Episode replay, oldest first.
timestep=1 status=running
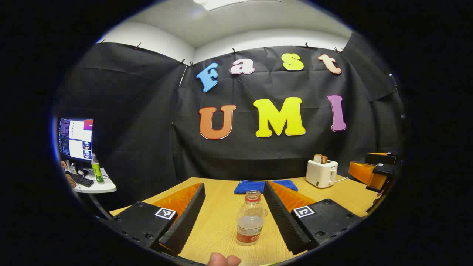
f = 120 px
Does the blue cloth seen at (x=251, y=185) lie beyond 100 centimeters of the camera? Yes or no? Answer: no
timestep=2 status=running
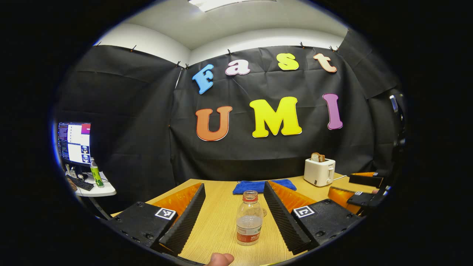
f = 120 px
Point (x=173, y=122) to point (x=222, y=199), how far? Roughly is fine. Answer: 75 centimeters
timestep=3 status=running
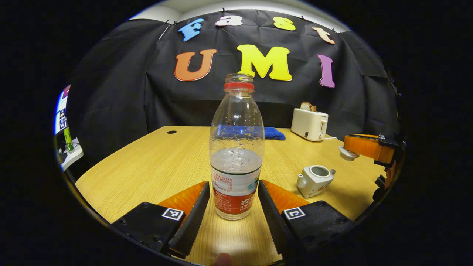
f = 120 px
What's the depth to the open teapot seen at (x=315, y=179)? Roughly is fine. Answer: 16 centimeters
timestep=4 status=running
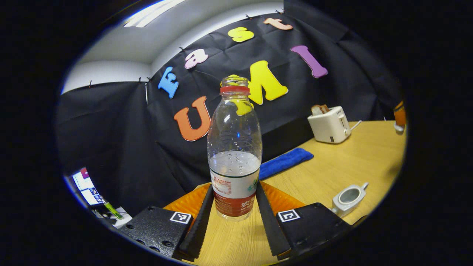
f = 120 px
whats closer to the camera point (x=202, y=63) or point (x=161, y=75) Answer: point (x=202, y=63)
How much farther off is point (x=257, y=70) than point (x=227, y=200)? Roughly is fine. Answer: 47 centimeters
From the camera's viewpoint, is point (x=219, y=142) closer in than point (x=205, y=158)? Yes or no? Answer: yes
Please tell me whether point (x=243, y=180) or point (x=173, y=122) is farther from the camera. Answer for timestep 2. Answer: point (x=173, y=122)
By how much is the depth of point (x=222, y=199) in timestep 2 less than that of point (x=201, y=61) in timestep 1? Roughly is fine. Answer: 58 centimeters
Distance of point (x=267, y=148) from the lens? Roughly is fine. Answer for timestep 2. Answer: 70 centimeters
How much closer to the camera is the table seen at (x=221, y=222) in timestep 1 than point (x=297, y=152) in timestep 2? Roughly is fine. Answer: 37 centimeters
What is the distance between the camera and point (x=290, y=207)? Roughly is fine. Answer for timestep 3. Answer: 8 centimeters
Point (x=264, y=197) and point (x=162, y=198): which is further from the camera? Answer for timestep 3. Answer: point (x=162, y=198)
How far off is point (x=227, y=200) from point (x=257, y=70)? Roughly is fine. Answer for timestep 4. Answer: 70 centimeters
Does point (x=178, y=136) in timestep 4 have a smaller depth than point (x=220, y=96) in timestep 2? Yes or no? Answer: yes
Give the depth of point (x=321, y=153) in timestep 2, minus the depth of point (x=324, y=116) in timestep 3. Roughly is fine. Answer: 21 centimeters
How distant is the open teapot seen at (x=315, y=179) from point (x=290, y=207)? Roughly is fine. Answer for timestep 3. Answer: 12 centimeters
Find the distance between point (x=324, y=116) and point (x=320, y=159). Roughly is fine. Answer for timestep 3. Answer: 25 centimeters
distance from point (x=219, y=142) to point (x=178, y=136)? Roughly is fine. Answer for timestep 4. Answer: 74 centimeters
